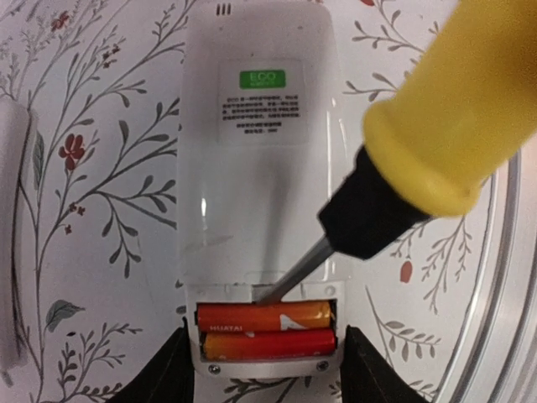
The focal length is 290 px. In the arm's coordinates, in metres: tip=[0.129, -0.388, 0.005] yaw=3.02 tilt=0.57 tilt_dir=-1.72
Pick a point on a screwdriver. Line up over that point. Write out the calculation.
Screwdriver: pixel (461, 115)
Where the gripper would land: (267, 342)
Offset right in the image ~ 0.018 m
Offset up in the image ~ 0.051 m
Image right, in the arm's axes = (cos(yaw), sin(yaw)) = (cos(3.02), sin(3.02)) = (-0.993, 0.121)
Image up, in the arm's axes = (-sin(yaw), cos(yaw)) = (-0.121, -0.993)
Move = offset right * image right + offset up * image up = 0.018 * (-0.993, 0.121) + 0.051 * (-0.121, -0.993) = (-0.024, -0.048) m
Goal = tip + move = (0.129, -0.388) + (-0.024, -0.048) = (0.105, -0.436) m
Length of the move = sqrt((-0.024)**2 + (-0.048)**2) = 0.054 m
Lined up before the move (within 0.02 m)? 0.054 >= 0.02, so no
